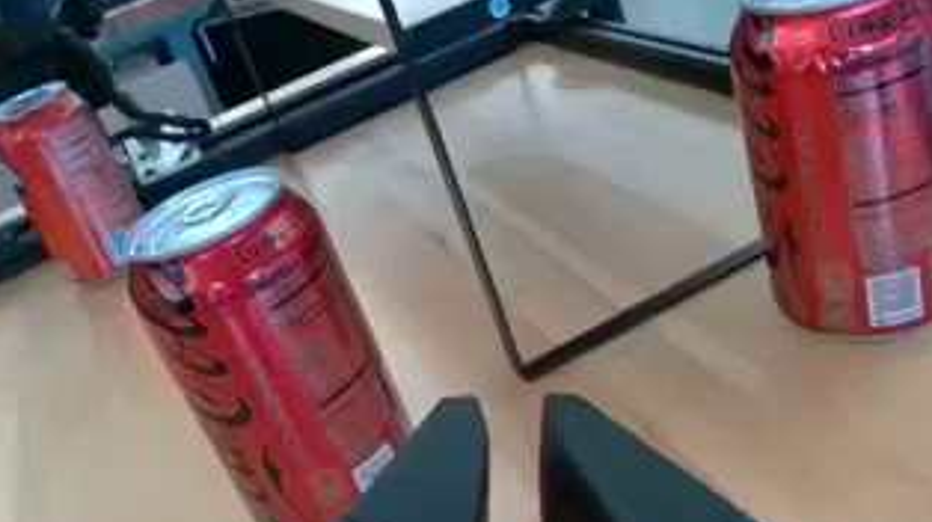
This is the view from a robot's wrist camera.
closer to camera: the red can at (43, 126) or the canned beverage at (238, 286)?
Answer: canned beverage
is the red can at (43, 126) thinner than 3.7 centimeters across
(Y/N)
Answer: N.
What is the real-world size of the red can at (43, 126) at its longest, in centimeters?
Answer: 11.9
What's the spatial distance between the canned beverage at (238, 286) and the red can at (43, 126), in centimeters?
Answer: 35.4
